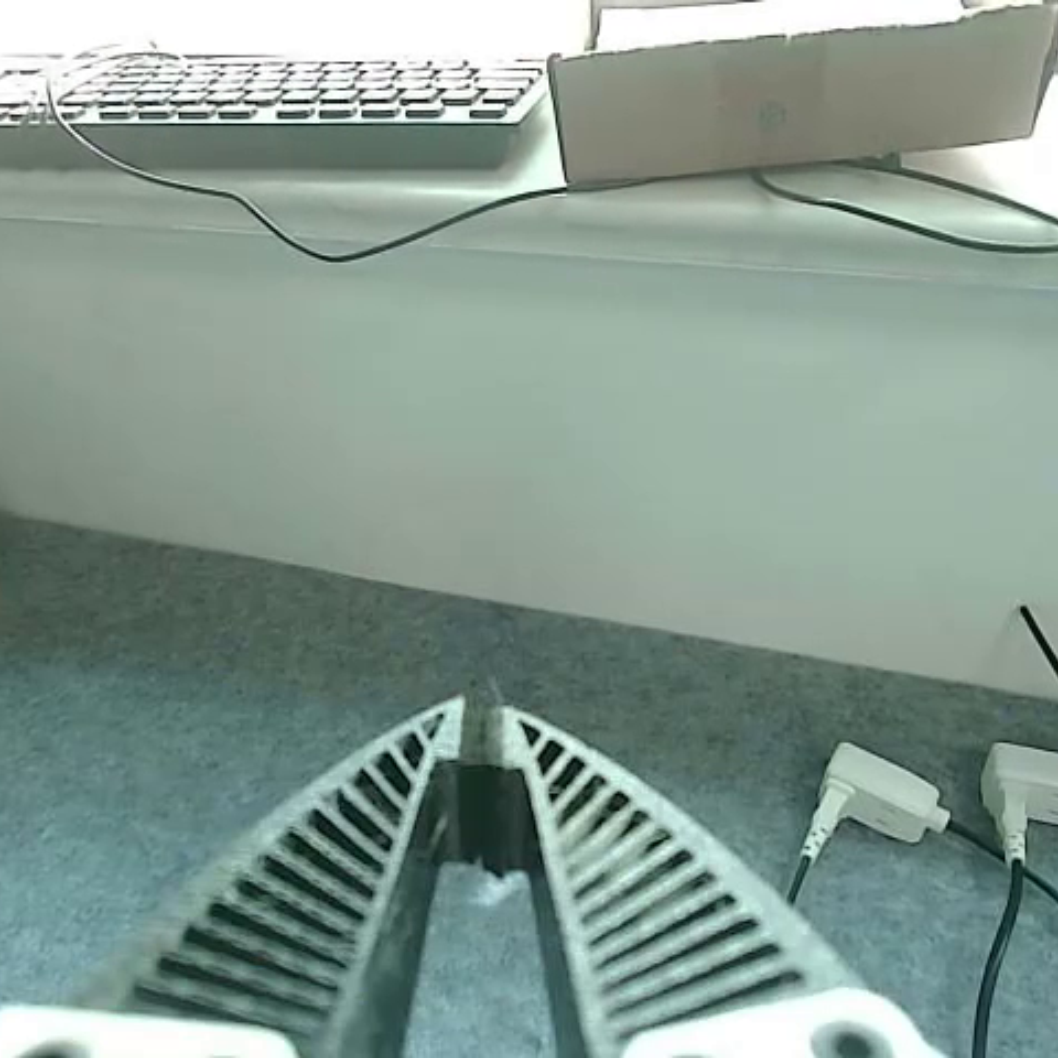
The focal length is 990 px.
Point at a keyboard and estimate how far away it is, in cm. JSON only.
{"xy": [206, 111], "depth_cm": 43.9}
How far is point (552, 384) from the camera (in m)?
0.490
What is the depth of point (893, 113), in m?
0.372
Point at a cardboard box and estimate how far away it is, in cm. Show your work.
Pixel: (743, 87)
Opposite edges: (552, 91), (1043, 91)
Size in pixels = 1043 - 552 = 491 px
Actual size ~ 18.1 cm
Depth = focal length * actual size / size in pixels = 990 * 18.1 / 491 = 36.5 cm
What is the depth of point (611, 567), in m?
0.559
